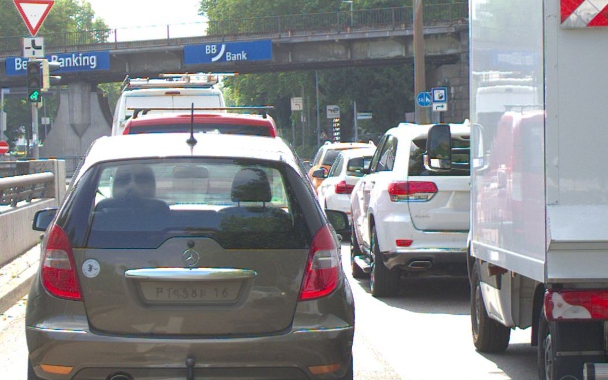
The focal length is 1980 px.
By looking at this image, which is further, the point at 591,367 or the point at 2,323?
the point at 2,323

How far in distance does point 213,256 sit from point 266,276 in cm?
30

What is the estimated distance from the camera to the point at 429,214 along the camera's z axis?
19.4 m

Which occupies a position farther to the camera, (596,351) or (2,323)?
(2,323)

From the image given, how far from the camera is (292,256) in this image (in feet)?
33.7

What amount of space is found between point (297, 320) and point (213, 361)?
0.49 metres

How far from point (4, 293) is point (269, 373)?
27.9ft

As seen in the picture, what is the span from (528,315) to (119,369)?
163 inches

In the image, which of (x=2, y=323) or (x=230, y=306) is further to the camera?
(x=2, y=323)

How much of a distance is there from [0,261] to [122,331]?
10.7 metres

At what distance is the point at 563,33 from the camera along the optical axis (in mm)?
9706

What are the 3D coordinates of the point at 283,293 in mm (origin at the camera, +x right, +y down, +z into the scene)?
(-105, 532, 10204)

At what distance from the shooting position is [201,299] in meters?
10.2

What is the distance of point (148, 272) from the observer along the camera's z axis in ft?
33.4

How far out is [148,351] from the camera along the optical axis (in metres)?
10.2

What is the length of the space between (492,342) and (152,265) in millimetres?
5048

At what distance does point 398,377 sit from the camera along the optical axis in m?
13.1

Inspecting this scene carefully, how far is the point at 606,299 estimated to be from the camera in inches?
389

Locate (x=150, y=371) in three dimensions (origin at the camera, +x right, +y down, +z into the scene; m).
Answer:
(-0.79, 0.92, 10.12)

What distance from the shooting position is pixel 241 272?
1020cm

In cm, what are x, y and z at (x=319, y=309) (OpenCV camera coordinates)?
(8, 61, 1028)
